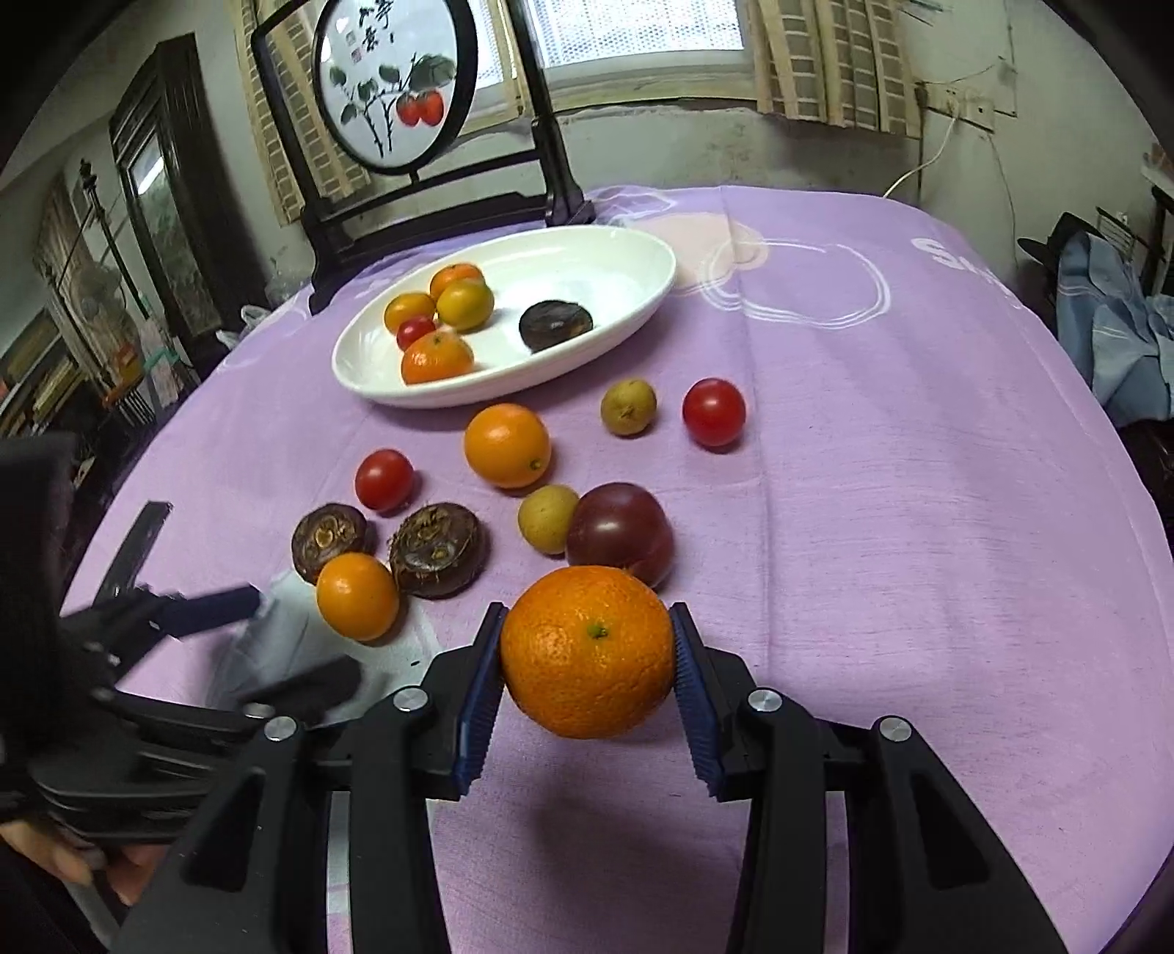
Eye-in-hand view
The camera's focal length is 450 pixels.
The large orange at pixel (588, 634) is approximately 4.0 centimeters in width.
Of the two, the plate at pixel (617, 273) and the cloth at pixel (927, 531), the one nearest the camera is the cloth.
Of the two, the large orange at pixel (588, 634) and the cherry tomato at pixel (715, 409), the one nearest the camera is the large orange.
